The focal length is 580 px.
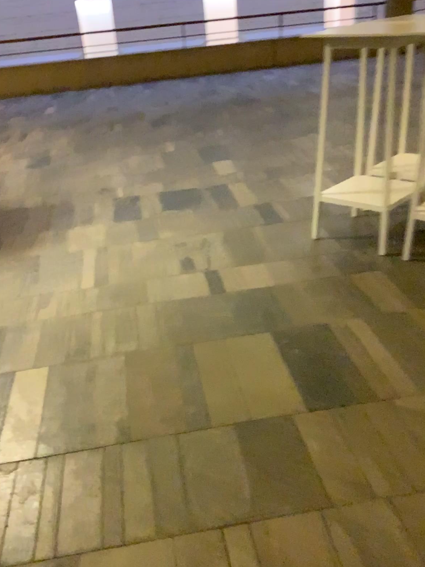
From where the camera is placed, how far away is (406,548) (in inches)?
63.7

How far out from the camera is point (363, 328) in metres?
2.66

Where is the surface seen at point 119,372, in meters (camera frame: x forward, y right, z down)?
(2.51, -0.41, 0.39)

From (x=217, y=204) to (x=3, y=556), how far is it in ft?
10.1

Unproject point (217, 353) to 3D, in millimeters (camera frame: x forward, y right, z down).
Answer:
(2576, 21, 313)

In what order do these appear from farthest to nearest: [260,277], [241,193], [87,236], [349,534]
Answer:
[241,193] → [87,236] → [260,277] → [349,534]

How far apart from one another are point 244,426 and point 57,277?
5.82 ft

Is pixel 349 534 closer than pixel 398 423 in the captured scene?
Yes

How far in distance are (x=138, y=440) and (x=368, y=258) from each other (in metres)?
1.84

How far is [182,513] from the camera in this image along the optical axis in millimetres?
1792

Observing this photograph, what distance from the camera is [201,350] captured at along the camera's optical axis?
8.55 feet

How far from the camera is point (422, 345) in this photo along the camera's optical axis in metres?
2.50

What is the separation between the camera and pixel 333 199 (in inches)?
137

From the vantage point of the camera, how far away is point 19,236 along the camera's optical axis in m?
4.10

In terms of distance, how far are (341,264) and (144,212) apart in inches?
65.7

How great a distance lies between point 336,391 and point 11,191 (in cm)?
371

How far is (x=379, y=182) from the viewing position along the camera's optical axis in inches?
143

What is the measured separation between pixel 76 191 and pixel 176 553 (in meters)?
3.74

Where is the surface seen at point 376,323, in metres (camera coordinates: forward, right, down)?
(2.69, 0.77, 0.19)

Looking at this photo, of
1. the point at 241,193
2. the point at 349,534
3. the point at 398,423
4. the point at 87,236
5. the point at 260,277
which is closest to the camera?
the point at 349,534

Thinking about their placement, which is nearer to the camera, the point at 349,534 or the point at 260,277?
the point at 349,534

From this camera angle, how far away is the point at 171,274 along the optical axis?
132 inches

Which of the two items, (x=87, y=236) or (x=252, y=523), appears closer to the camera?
(x=252, y=523)
